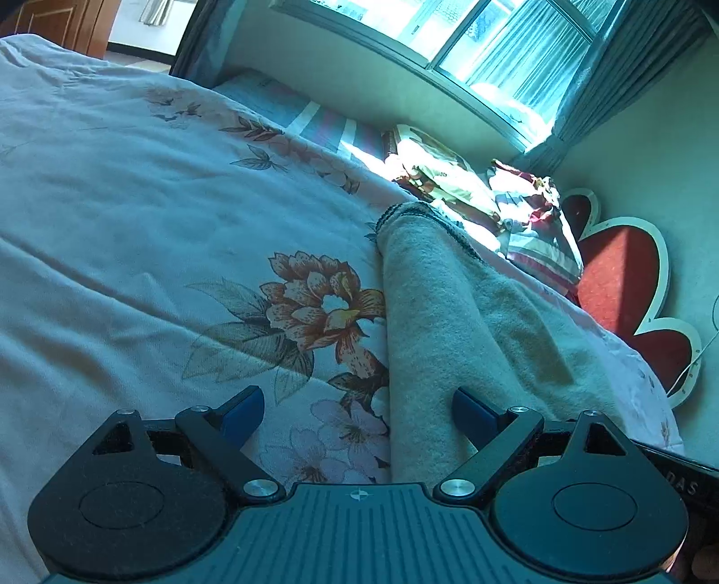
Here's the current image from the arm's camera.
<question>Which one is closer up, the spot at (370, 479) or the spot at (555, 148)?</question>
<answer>The spot at (370, 479)</answer>
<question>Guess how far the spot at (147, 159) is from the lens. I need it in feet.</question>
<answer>0.7 ft</answer>
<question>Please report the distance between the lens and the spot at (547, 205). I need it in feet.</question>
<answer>4.2 ft</answer>
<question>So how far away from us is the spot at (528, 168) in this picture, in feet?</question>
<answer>5.5 ft</answer>
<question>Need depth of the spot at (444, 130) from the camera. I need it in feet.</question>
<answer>5.3 ft</answer>
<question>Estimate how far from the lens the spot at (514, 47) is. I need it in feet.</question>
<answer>4.3 ft</answer>
